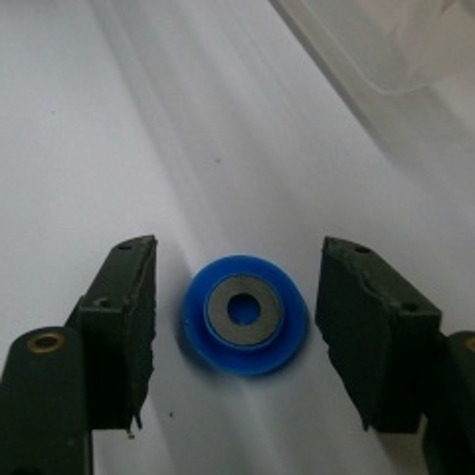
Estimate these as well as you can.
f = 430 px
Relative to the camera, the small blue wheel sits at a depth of 10 cm.
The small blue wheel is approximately 3 cm in width.
